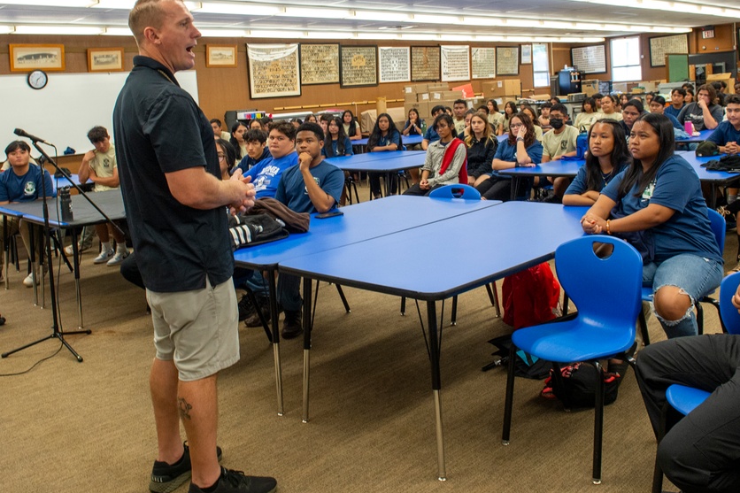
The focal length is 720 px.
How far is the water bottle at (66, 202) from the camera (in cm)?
460.9
